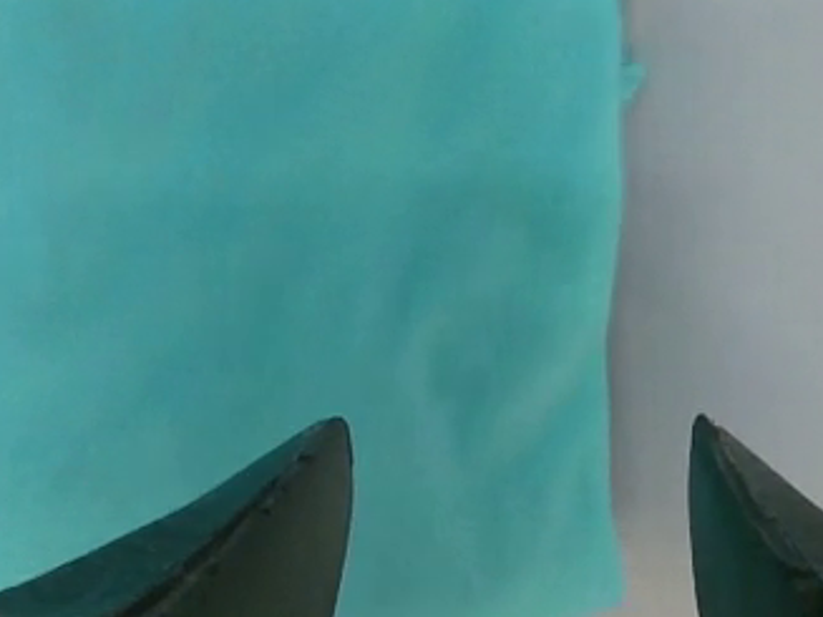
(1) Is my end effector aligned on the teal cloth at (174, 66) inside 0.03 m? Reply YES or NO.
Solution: NO
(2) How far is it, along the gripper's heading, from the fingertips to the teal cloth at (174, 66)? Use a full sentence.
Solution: The gripper's remaining advance to be level with the teal cloth at (174, 66) is 90 mm.
